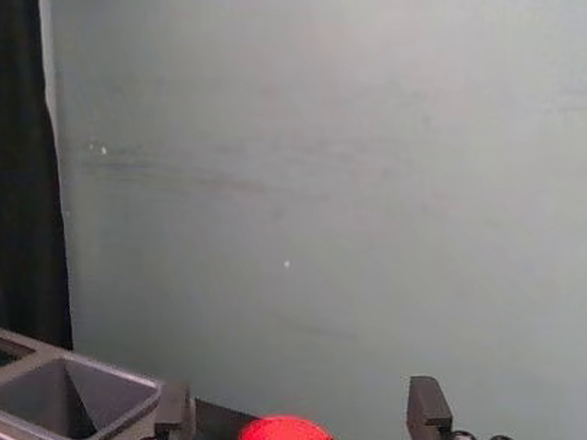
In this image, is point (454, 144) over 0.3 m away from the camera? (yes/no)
Yes
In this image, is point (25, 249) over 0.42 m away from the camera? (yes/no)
Yes
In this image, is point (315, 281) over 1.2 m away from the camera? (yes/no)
No
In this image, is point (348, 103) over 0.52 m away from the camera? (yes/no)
Yes
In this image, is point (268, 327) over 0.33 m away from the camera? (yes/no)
Yes
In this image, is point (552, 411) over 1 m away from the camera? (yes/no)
No
